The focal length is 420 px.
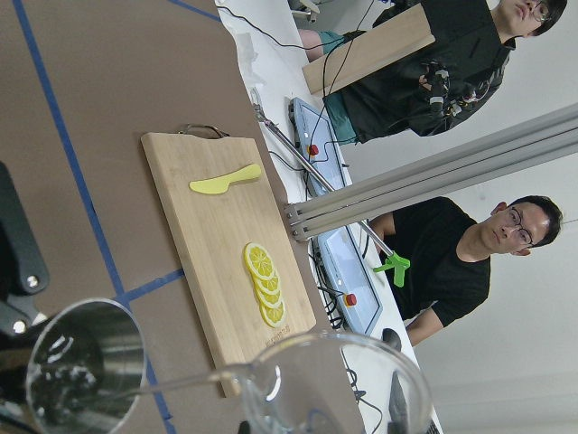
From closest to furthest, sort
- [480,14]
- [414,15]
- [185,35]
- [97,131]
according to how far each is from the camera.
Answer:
1. [97,131]
2. [185,35]
3. [480,14]
4. [414,15]

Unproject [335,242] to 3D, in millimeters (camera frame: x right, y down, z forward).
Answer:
(118, 71, 1089)

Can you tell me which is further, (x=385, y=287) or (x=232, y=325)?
(x=385, y=287)

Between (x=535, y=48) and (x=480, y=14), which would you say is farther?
(x=535, y=48)

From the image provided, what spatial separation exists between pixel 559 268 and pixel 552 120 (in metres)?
2.117

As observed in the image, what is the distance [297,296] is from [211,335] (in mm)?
207

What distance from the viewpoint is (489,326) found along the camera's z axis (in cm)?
251.3

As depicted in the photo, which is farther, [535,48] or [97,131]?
[535,48]

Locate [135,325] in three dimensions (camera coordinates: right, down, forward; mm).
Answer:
(-79, 56, 213)

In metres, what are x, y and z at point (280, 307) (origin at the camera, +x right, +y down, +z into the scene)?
(-0.014, 0.135, 0.609)

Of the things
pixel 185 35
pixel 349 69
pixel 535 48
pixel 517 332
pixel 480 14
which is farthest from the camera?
pixel 517 332

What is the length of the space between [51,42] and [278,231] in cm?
39.5

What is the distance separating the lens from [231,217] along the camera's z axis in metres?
0.584

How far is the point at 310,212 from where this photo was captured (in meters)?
0.719

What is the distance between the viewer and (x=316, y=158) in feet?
3.736

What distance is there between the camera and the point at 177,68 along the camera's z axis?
61.2cm

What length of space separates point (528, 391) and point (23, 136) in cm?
290.0

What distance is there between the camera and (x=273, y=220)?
0.676m

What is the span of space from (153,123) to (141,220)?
13.9cm

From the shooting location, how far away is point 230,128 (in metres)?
0.683

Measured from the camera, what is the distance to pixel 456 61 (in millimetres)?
1146

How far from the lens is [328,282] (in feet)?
3.391

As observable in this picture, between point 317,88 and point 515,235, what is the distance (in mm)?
830
